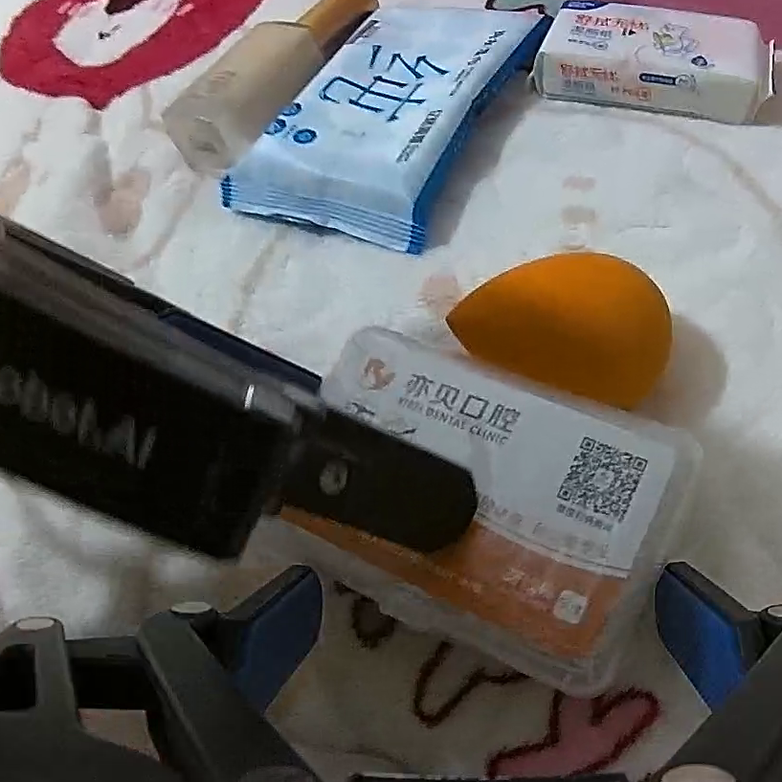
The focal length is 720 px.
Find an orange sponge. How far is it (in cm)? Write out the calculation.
Location: (562, 320)
Edges: (475, 288), (671, 350)
Span in pixels = sqrt((671 - 475)^2 + (350 - 288)^2) = 206 px
Physical span: about 4.9 cm
Depth = focal length * physical span / span in pixels = 720 * 4.9 / 206 = 17.1 cm
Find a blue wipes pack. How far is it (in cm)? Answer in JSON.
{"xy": [380, 128], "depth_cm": 22.1}
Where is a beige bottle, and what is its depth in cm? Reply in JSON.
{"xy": [266, 78], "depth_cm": 23.8}
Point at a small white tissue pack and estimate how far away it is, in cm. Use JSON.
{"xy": [647, 55], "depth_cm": 22.0}
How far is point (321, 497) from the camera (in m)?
0.109
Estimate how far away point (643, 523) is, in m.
0.121
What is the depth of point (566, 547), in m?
0.122
